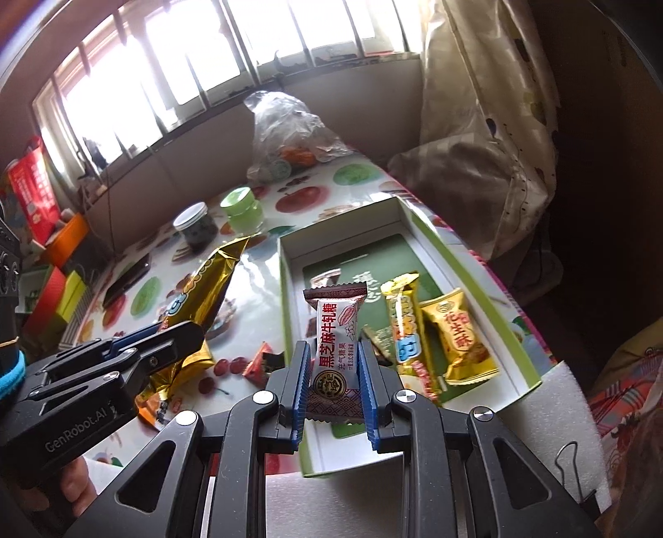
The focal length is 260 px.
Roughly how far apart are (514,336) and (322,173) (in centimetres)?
44.5

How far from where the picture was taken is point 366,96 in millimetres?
530

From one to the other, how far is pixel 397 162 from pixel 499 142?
28.7 cm

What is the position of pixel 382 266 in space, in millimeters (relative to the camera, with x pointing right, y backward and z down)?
(52, -253, -15)

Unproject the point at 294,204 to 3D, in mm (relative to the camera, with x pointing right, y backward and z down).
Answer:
(-60, -412, -130)

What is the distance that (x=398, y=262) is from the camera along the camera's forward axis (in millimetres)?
250

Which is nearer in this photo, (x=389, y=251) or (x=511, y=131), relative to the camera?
(x=389, y=251)

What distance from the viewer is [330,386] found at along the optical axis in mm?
107

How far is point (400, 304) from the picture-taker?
0.612 feet

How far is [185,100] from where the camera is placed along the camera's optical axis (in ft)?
1.579

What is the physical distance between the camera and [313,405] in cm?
10.5

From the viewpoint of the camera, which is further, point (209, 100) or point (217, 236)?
point (209, 100)

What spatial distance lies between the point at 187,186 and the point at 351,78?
519mm

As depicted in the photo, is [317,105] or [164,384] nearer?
[164,384]

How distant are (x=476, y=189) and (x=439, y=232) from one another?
1.070ft

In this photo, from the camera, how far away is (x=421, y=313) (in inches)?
7.16

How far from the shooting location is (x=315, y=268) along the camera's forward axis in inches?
11.02

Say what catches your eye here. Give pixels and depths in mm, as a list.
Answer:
- green-lined white box [419, 225]: 243 mm
- white-and-brown sesame nougat candy [335, 348]: 113 mm
